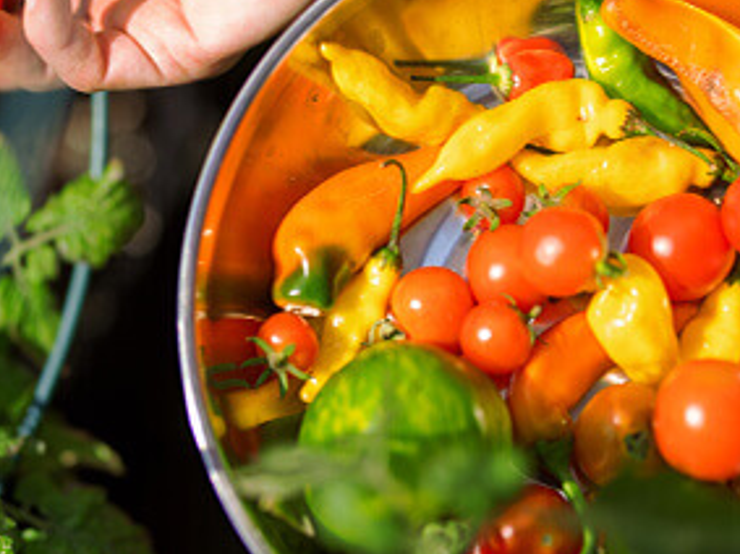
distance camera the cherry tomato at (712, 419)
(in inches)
~16.8 in

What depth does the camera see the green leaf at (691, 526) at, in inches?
~15.2 in

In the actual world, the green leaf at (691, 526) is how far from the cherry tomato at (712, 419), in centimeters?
~4.7 cm

